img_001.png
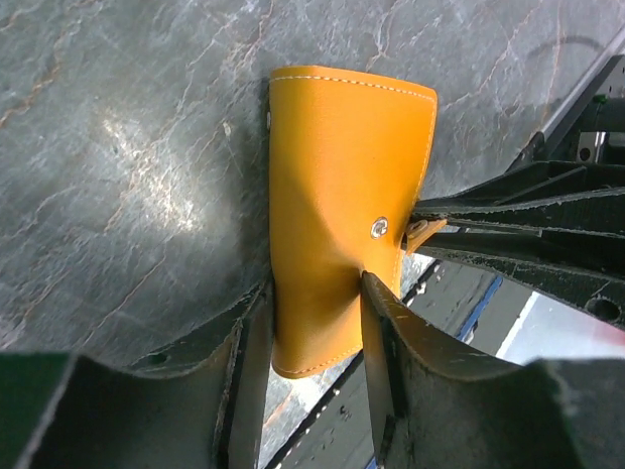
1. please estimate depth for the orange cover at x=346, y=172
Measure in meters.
Around 0.131 meters
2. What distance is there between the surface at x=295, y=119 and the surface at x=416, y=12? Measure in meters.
Around 0.107 meters
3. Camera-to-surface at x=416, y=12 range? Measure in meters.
Around 0.184 meters
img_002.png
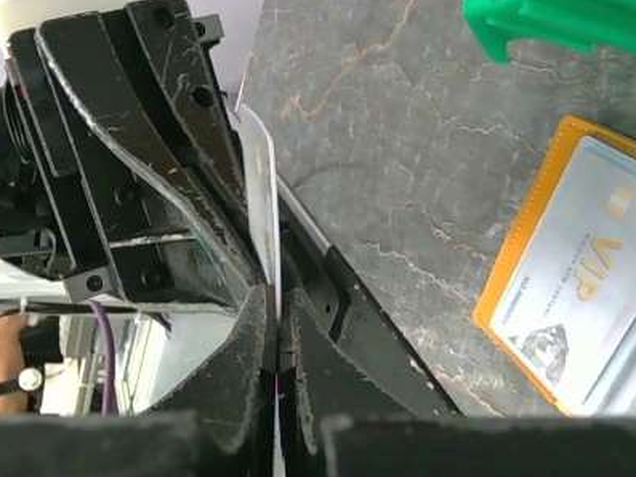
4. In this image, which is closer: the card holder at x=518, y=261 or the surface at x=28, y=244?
The card holder at x=518, y=261
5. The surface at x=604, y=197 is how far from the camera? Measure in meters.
Around 0.239 meters
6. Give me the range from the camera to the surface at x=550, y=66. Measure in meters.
Around 0.282 meters
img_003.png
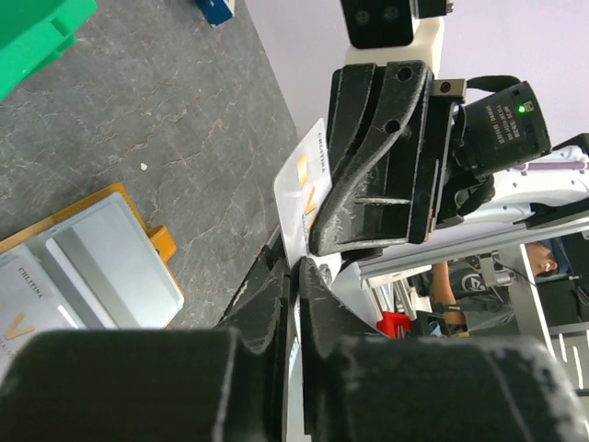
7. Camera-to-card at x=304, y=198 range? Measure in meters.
Around 0.141 meters
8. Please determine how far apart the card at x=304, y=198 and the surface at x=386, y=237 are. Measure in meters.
Around 0.080 meters
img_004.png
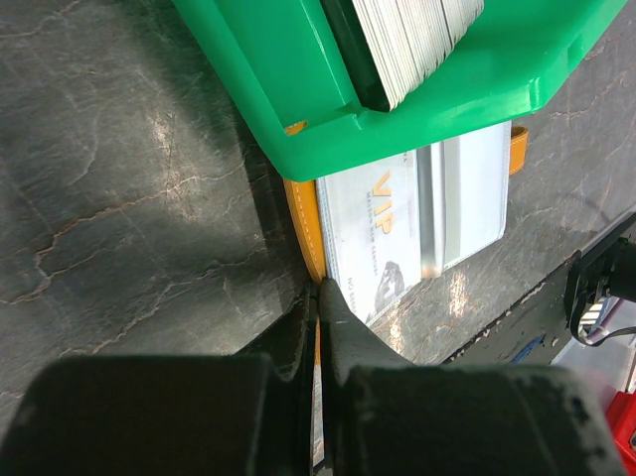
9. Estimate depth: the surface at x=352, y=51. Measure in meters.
Around 0.085 meters
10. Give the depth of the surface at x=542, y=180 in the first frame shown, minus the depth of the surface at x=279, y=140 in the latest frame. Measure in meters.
0.081 meters
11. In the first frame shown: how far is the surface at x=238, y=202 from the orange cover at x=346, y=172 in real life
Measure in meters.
Around 0.039 meters
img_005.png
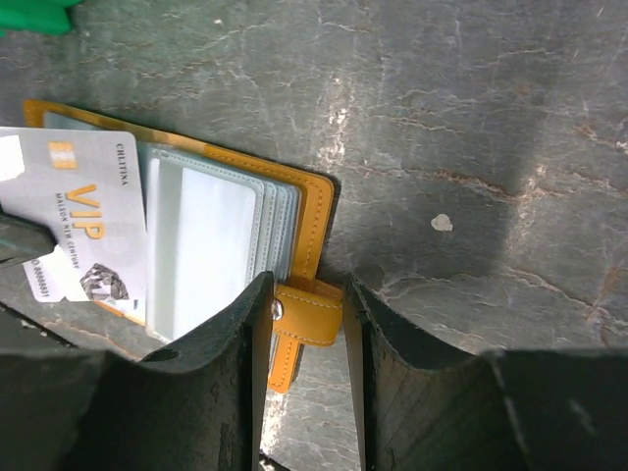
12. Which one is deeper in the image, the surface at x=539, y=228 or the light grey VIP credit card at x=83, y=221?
The light grey VIP credit card at x=83, y=221
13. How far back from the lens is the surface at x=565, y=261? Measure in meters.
Around 0.123 meters
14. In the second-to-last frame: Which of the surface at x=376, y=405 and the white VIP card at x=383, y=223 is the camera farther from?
The white VIP card at x=383, y=223
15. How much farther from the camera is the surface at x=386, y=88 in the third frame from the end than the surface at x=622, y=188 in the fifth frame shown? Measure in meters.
0.085 meters
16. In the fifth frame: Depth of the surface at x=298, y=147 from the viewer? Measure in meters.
Around 0.147 meters
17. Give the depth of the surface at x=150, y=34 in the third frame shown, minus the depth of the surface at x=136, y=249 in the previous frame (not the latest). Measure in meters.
0.234 meters
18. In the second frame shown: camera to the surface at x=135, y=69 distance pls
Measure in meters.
Around 0.205 meters
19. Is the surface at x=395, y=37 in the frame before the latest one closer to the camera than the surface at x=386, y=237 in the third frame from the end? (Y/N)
Y
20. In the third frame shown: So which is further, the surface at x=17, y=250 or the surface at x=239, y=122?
The surface at x=239, y=122
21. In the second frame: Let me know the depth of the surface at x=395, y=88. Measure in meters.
Around 0.393 meters
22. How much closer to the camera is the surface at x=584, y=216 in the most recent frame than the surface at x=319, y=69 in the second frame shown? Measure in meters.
0.375 meters
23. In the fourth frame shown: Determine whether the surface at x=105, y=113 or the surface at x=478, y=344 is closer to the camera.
The surface at x=105, y=113
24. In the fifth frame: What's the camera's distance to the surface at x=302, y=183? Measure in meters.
Around 0.147 meters
